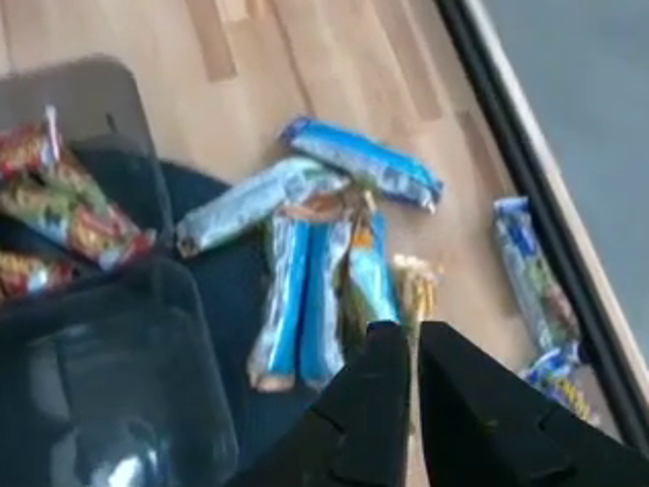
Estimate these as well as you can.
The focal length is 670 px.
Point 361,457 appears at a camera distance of 6.4 centimetres.
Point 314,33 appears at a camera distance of 55.9 centimetres.
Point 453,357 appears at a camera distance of 8.9 centimetres.
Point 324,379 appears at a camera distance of 43.6 centimetres.
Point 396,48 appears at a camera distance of 56.1 centimetres.
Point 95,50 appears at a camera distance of 53.6 centimetres.
